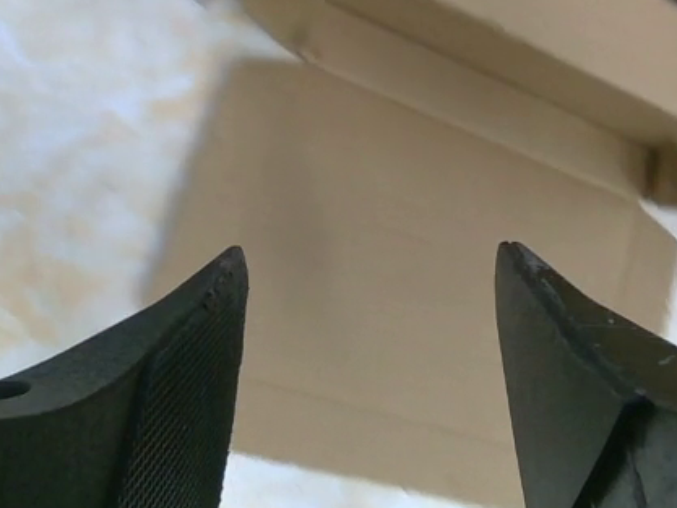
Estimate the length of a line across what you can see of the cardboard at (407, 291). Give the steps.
Real size ≈ 16.0 cm
Opposite edges: (336, 473), (470, 134)
Size in pixels = √((470 − 336)² + (473 − 134)²) = 365 px
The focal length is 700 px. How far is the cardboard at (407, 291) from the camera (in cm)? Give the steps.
Distance = focal length × real size / size in pixels = 700 × 16.0 / 365 = 30.7 cm
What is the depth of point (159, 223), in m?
0.276
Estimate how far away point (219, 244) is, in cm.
28.4
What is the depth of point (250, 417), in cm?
28.3
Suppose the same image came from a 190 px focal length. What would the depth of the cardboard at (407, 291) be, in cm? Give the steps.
Distance = focal length × real size / size in pixels = 190 × 16.0 / 365 = 8.3 cm
